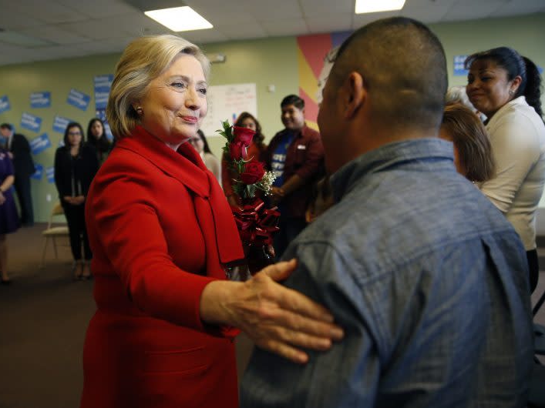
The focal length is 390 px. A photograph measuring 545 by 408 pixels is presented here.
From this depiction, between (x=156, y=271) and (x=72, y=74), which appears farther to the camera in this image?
(x=72, y=74)

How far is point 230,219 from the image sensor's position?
3.98 ft

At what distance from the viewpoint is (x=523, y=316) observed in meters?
0.68

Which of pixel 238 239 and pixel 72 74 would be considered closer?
pixel 238 239

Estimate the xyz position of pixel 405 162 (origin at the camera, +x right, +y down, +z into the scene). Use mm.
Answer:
(216, -68, 638)

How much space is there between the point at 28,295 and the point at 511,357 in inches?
181

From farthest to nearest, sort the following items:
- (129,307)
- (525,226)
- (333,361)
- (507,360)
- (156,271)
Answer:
(525,226)
(129,307)
(156,271)
(507,360)
(333,361)

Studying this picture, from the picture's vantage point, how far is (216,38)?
6.73 meters

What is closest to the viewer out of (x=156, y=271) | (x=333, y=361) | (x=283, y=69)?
(x=333, y=361)

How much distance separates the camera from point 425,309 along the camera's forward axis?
0.55 metres

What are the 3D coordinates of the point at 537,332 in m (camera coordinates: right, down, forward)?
(1.23, 0.60, 1.83)

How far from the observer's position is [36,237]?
699 cm

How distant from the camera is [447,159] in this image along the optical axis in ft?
2.23

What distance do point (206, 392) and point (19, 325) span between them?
3.09m

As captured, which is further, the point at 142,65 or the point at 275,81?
the point at 275,81

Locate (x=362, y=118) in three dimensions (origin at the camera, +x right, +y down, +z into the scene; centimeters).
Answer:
(16, -15, 68)

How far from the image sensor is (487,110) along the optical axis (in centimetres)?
199

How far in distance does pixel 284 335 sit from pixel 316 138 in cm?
331

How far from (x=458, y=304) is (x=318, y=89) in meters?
6.50

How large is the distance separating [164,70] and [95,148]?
3996mm

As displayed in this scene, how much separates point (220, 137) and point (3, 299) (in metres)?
4.40

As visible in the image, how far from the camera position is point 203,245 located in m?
1.10

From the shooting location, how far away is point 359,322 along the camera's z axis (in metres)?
0.53
